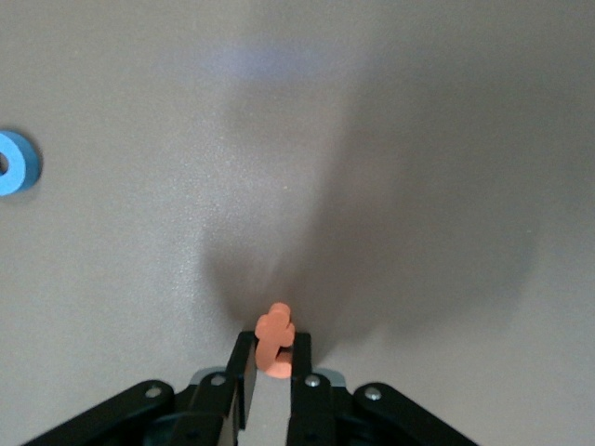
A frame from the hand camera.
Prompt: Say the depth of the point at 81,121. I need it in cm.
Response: about 14.2 centimeters

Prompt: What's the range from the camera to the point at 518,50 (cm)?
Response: about 12.9 centimeters

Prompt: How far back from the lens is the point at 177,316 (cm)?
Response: about 15.8 centimeters

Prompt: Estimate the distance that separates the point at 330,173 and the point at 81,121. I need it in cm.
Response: about 10.1 centimeters

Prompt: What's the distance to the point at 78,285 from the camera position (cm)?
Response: about 15.7 centimeters

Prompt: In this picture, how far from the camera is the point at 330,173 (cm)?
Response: about 14.1 centimeters

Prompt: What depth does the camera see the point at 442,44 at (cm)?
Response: about 13.0 centimeters

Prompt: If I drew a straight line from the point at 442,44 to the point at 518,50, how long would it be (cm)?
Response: about 2.7 centimeters

